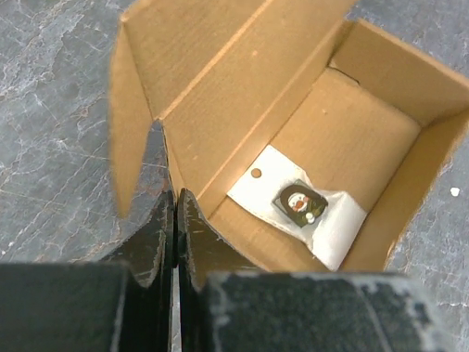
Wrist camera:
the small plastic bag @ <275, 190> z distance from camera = 26 cm
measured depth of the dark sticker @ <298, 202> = 25 cm
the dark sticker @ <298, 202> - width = 3 cm
